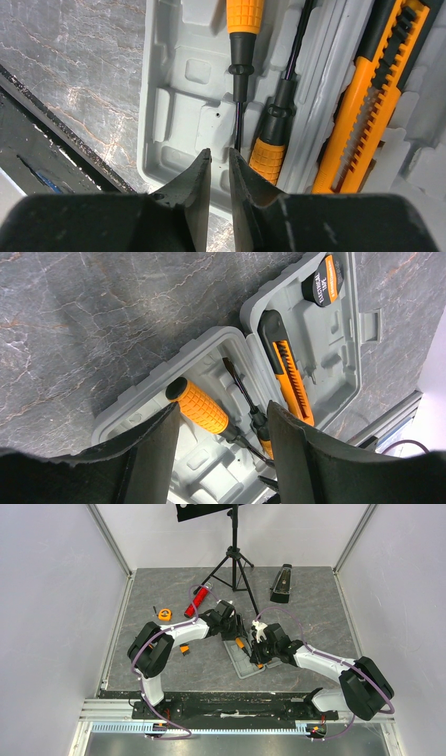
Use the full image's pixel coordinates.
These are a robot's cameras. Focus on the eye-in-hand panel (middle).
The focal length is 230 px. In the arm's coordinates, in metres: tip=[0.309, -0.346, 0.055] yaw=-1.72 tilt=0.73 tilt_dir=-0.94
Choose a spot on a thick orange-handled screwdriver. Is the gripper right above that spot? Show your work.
Thick orange-handled screwdriver: at (202, 407)
Where the gripper would land: (207, 394)
Error right in the picture ≈ -0.007 m
Error up in the picture ≈ -0.007 m
Picture right, in the arm's axes = (cos(yaw), sin(yaw)) = (cos(-1.72), sin(-1.72)) = (-0.149, -0.989)
Picture up, in the arm's axes = (-sin(yaw), cos(yaw)) = (0.989, -0.149)
Move = error right × picture right + error up × picture up = -0.007 × (-0.149, -0.989) + (-0.007) × (0.989, -0.149) = (-0.006, 0.008) m
New position = tip + move = (0.309, -0.346) + (-0.006, 0.008) = (0.303, -0.338) m
Length of the move = √((-0.006)² + 0.008²) = 0.010 m
Lined up (within 0.02 m)? 0.010 < 0.02, so yes
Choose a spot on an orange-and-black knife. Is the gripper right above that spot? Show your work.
Orange-and-black knife: at (289, 372)
Where the gripper would land: (207, 394)
Error right in the picture ≈ 0.087 m
Error up in the picture ≈ -0.002 m
Picture right, in the arm's axes = (cos(yaw), sin(yaw)) = (cos(-1.72), sin(-1.72)) = (-0.149, -0.989)
Picture up, in the arm's axes = (-sin(yaw), cos(yaw)) = (0.989, -0.149)
Move = error right × picture right + error up × picture up = 0.087 × (-0.149, -0.989) + (-0.002) × (0.989, -0.149) = (-0.015, -0.086) m
New position = tip + move = (0.309, -0.346) + (-0.015, -0.086) = (0.294, -0.432) m
Length of the move = √((-0.015)² + (-0.086)²) = 0.087 m
Lined up (within 0.02 m)? 0.087 ≥ 0.02, so no
